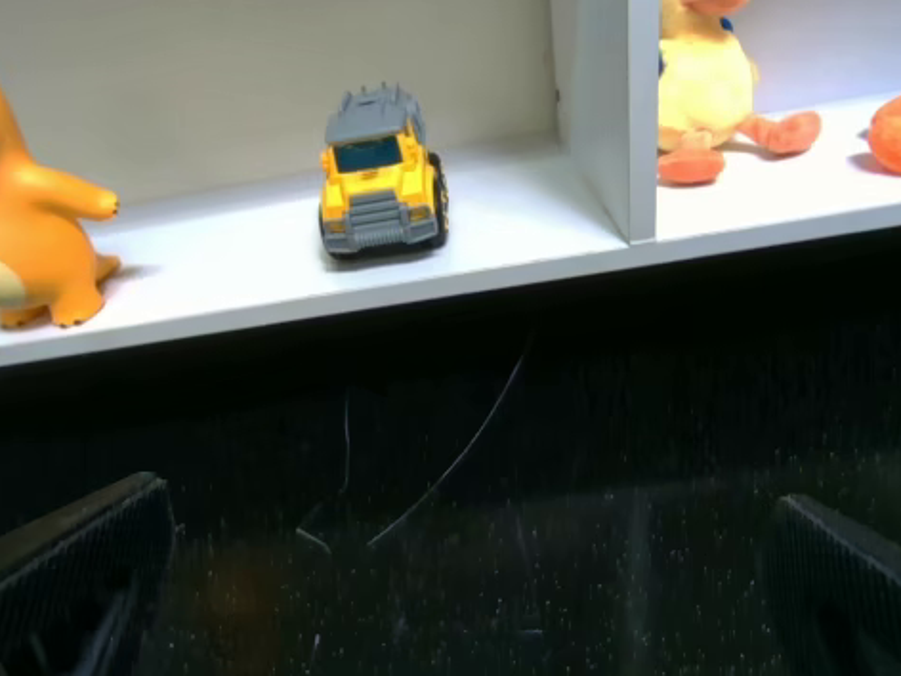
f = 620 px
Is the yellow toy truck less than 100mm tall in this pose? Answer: yes
